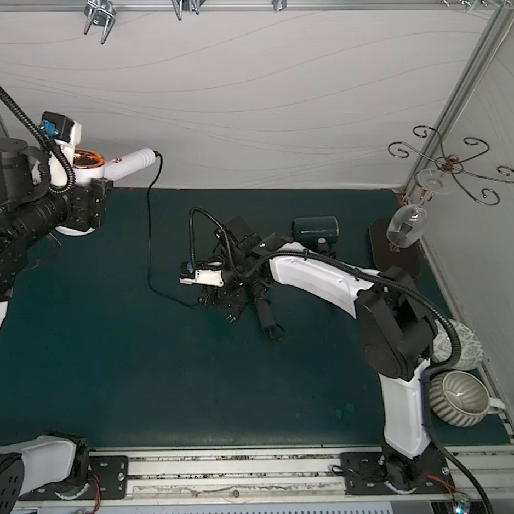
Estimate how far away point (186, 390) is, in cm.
87.9
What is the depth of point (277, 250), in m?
0.692
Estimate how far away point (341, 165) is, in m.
1.219
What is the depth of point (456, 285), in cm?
107.1
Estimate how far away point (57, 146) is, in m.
0.479
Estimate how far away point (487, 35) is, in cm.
89.7
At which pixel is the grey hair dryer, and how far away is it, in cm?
(260, 285), 97.7 cm
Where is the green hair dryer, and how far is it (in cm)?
(328, 226), 106.5 cm
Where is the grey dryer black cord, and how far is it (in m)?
(233, 318), 0.955 m
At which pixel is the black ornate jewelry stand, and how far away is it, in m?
(446, 175), 0.852 m
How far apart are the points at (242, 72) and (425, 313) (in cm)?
69.0
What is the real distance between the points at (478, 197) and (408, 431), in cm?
45.7
